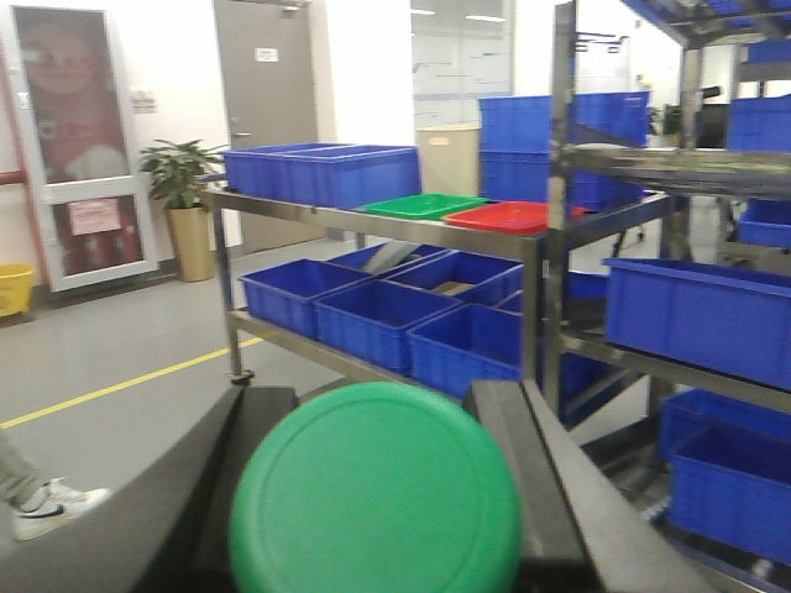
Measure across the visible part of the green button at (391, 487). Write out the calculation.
Physical size ≈ 3.2 cm
Edge pixels: (237, 487), (514, 487)
Size in pixels = 514 − 237 = 277 px
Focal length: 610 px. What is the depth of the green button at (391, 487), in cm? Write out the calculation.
Depth = focal length × physical size ÷ size in pixels = 610 × 3.2 ÷ 277 = 7.0 cm
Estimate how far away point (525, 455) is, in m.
0.089
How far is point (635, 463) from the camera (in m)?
1.712
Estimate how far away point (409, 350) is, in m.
1.816
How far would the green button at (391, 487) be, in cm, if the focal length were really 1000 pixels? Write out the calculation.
Depth = focal length × physical size ÷ size in pixels = 1000 × 3.2 ÷ 277 = 11.6 cm
